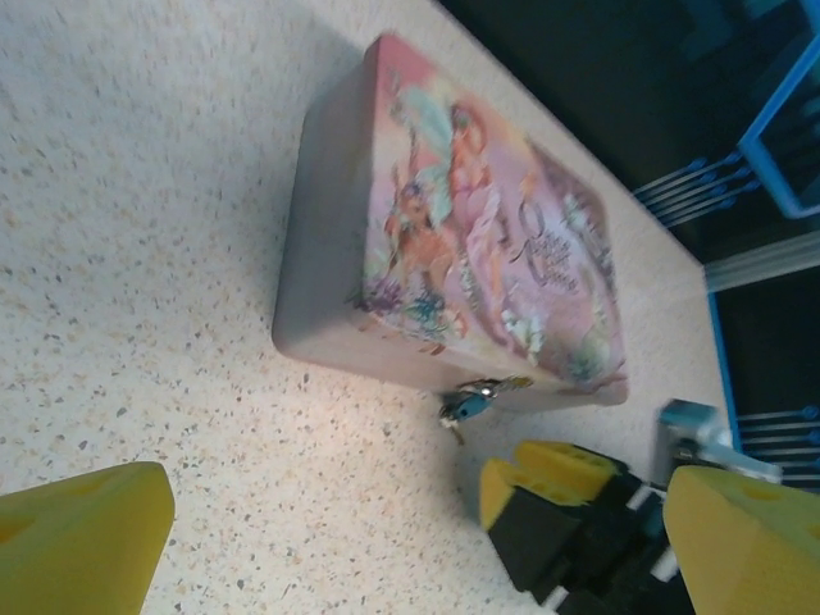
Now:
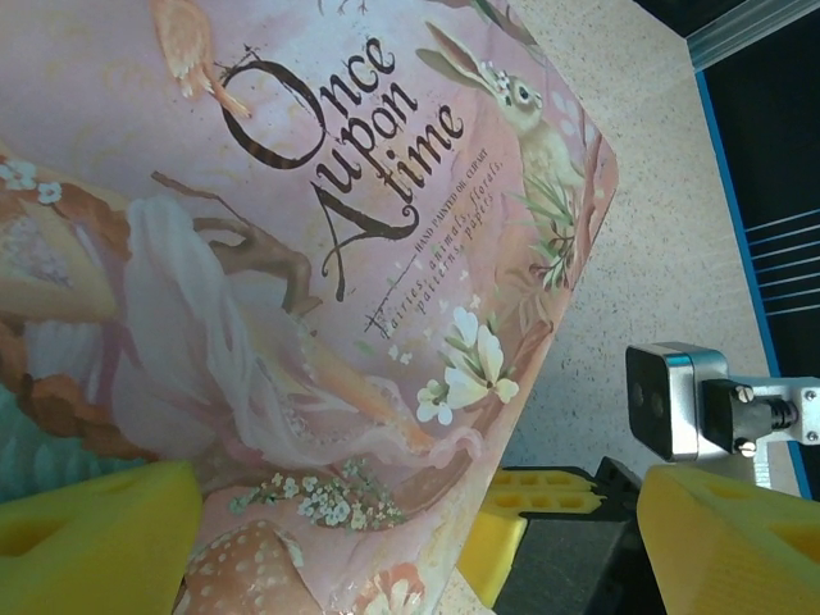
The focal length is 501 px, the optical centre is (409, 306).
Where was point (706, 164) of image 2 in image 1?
[709, 357]
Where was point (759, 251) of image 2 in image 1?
[746, 438]
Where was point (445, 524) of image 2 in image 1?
moved
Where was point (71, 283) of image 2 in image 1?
[468, 280]
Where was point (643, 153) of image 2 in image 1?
[663, 333]
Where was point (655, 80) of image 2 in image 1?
[677, 287]
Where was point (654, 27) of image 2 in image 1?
[680, 253]
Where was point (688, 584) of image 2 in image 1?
on the gripper
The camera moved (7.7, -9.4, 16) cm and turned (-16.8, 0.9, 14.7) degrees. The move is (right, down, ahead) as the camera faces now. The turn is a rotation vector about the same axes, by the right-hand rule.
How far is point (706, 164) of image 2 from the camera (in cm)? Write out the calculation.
Same point in image 1: (709, 357)
Lens distortion: small
Without the rotation = (709, 357) rotated by (16.8, -0.9, -14.7) degrees = (693, 131)
Parallax in y = 131 - 164 = -33 px
Pixels from centre = 131 - 306 = -175 px
Depth = (focal length · move down - pixels from centre · move ahead) / parallax = (501 · (-9.4) - (-175) · 16) / (-33) = (-4709.4 - (-2800)) / (-33) = -1909.4 / (-33) = 57.9 cm
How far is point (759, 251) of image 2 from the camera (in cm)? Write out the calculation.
Same point in image 1: (746, 438)
Lens distortion: small
Without the rotation = (746, 438) rotated by (16.8, -0.9, -14.7) degrees = (735, 203)
Parallax in y = 203 - 251 = -48 px
Pixels from centre = 203 - 306 = -103 px
Depth = (focal length · move down - pixels from centre · move ahead) / parallax = (501 · (-9.4) - (-103) · 16) / (-48) = (-4709.4 - (-1648)) / (-48) = -3061.4 / (-48) = 63.8 cm
